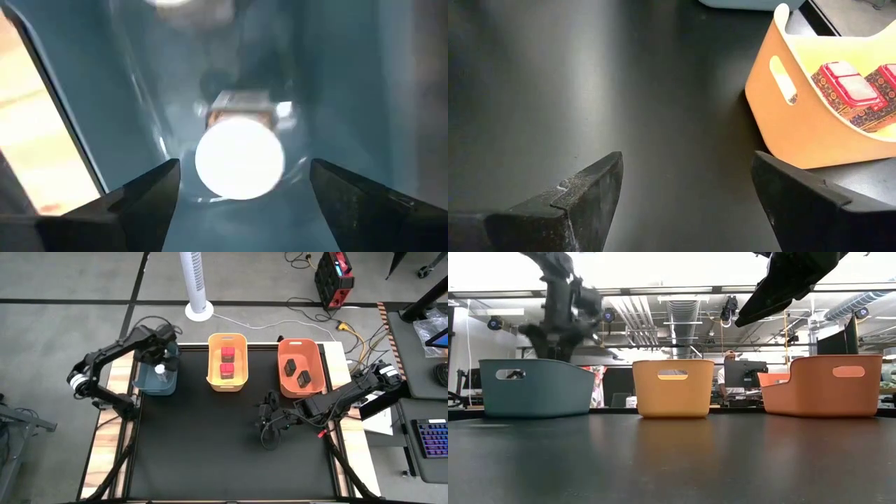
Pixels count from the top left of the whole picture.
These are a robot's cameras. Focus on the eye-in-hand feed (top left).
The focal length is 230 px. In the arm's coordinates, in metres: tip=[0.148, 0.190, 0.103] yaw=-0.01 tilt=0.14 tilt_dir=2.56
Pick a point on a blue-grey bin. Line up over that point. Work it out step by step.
Blue-grey bin: pixel (364, 78)
Spot straight below the gripper: (250, 116)
Error right in the image ≈ 0.099 m
Error up in the image ≈ 0.037 m
Image right, in the arm's axes = (cos(yaw), sin(yaw)) = (cos(-0.01), sin(-0.01)) = (1.000, -0.010)
Image up, in the arm's axes = (-sin(yaw), cos(yaw)) = (0.010, 1.000)
Move = error right · image right + error up · image up = 0.099 · (1.000, -0.010) + 0.037 · (0.010, 1.000) = (0.099, 0.036) m
New position = tip + move = (0.148, 0.190) + (0.099, 0.036) = (0.247, 0.226) m
Length of the move = √(0.099² + 0.036²) = 0.105 m
Already lined up (within 0.02 m)? 0.105 ≥ 0.02, so no
